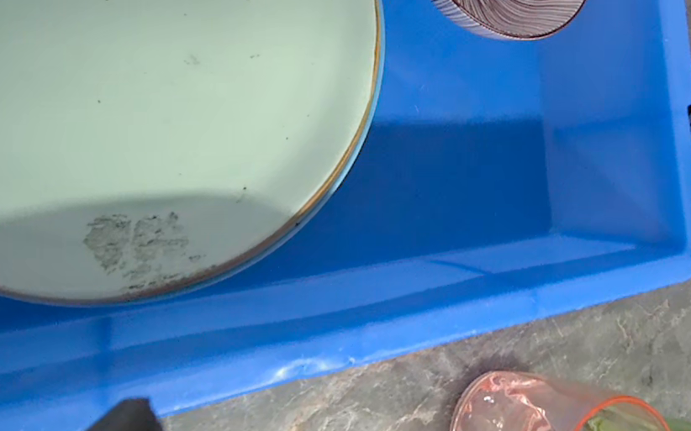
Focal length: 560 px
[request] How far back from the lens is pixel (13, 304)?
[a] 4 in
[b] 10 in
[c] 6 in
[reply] b
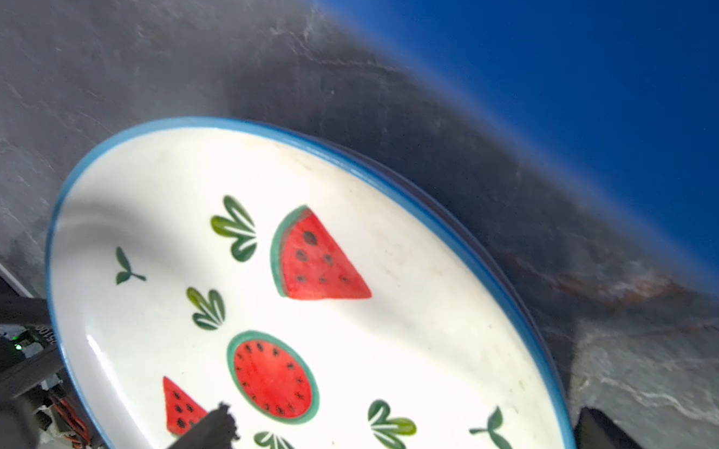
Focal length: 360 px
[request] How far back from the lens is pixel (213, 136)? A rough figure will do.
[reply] 4 in
